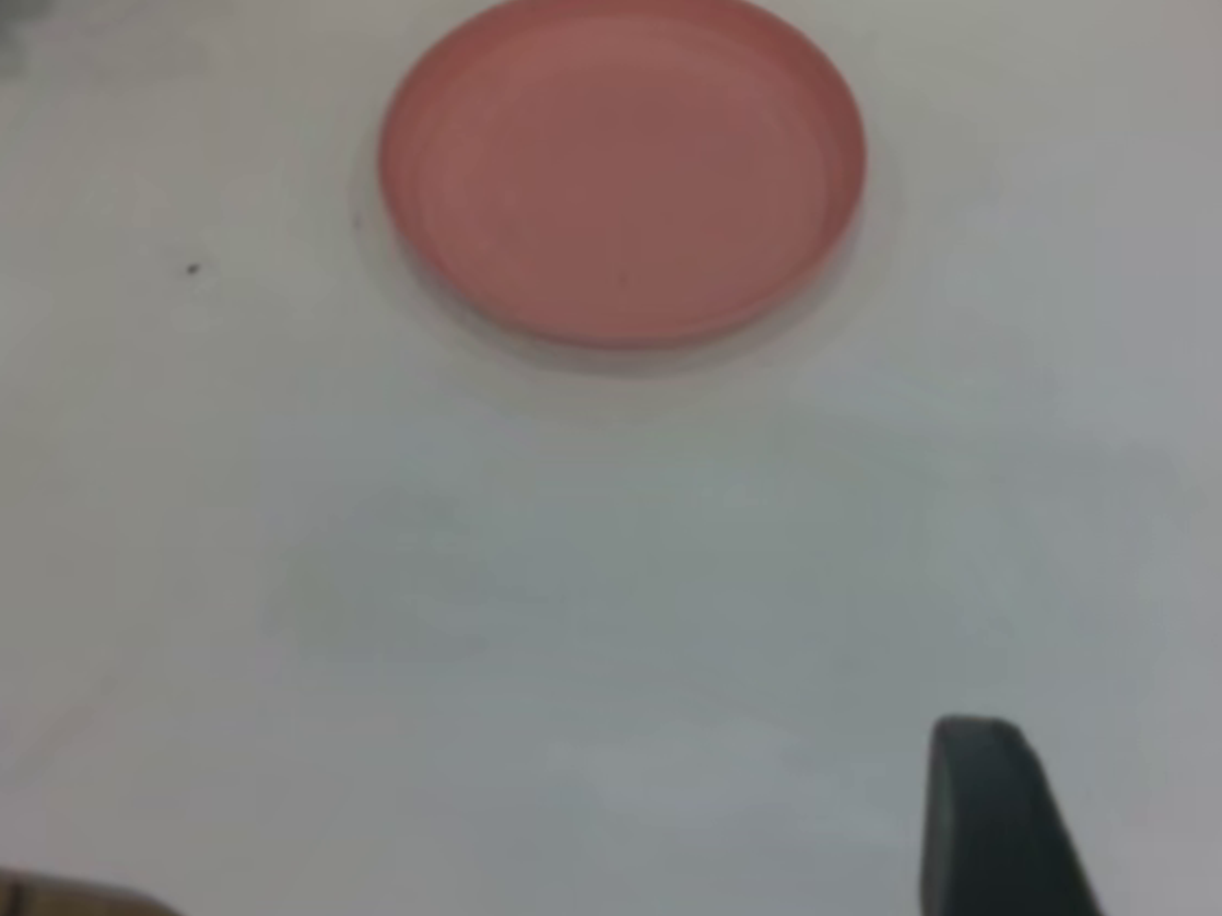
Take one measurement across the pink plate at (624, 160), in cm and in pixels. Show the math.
Actual size ≈ 20.4 cm
Edges: (381, 163), (864, 163)
Size in pixels = 864 - 381 = 483 px
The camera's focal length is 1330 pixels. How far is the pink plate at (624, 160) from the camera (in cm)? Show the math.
Depth = focal length × actual size / size in pixels = 1330 × 20.4 / 483 = 56.2 cm
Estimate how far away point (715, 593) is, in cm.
47.3
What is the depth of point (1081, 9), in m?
0.630
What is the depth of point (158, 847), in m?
0.427
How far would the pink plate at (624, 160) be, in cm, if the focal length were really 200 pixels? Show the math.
Depth = focal length × actual size / size in pixels = 200 × 20.4 / 483 = 8.4 cm
